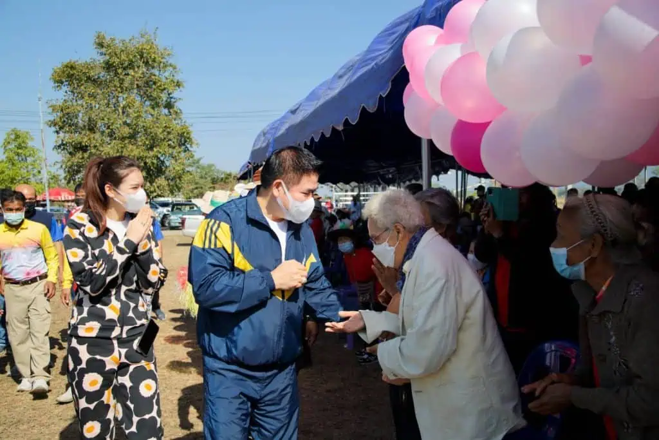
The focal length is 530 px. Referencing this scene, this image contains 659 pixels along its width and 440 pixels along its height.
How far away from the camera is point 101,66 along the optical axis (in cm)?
2316

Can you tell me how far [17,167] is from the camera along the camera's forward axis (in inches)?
968

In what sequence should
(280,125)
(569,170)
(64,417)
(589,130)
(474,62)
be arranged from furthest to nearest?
(280,125) → (64,417) → (474,62) → (569,170) → (589,130)

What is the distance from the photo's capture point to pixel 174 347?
6.93 meters

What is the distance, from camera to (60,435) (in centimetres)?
429

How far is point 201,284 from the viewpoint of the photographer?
2.32 m

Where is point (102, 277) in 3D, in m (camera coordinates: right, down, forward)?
(-1.12, 0.28, 2.60)

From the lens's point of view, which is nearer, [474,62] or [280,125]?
[474,62]

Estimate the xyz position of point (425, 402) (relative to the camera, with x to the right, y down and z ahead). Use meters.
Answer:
(0.40, 0.76, 2.20)

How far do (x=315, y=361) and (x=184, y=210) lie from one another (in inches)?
1112

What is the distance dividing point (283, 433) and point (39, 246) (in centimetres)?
386

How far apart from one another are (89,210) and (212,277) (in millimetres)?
887

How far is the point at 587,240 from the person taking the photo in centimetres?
195

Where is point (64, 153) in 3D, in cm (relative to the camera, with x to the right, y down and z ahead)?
(-1164, -291, 2314)

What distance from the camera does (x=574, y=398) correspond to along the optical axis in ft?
6.46

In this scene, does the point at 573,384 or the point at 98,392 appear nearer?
the point at 573,384

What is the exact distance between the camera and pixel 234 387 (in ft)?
7.97

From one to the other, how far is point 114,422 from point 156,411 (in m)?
0.22

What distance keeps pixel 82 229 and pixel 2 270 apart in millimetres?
3286

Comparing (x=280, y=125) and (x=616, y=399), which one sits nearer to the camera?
(x=616, y=399)

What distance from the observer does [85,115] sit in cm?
2275

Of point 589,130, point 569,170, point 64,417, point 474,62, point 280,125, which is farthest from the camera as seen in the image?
point 280,125

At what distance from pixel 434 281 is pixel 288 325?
31.5 inches
